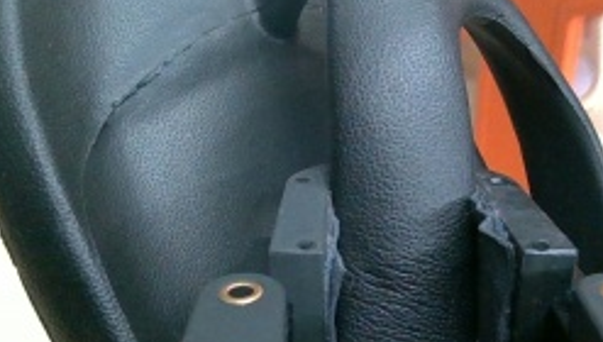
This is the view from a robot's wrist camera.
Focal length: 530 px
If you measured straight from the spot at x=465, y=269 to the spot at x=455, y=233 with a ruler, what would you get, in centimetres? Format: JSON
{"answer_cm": 0.7}
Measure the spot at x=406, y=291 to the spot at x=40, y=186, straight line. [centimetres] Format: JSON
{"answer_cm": 6.9}
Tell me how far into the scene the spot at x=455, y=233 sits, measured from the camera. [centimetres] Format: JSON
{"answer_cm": 9.0}
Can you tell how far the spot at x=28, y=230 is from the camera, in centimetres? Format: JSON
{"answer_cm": 10.0}
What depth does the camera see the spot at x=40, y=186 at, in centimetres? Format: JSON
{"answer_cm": 10.1}
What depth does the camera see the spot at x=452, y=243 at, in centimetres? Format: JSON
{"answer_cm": 9.0}
